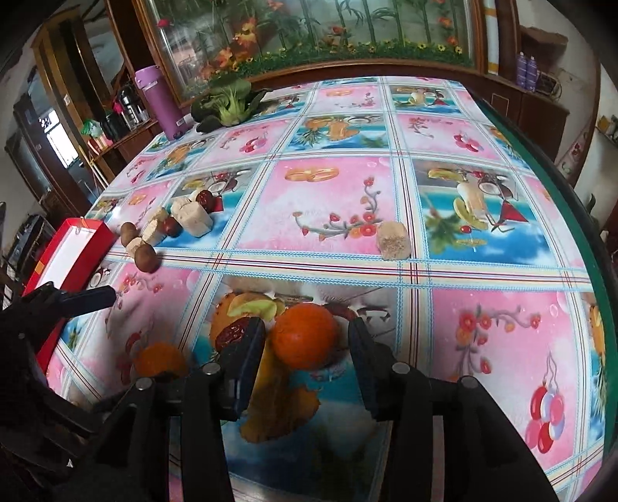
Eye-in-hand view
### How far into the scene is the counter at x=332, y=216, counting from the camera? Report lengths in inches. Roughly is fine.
Approximately 7 inches.

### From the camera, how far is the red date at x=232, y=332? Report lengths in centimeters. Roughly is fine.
Approximately 12 centimeters.

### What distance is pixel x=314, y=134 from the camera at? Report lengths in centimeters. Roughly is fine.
Approximately 28 centimeters.

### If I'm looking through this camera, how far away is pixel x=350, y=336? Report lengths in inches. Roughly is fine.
Approximately 4 inches.

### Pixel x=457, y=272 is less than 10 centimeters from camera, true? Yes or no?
No.

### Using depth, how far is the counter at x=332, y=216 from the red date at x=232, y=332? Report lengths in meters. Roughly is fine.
Approximately 0.11 meters.

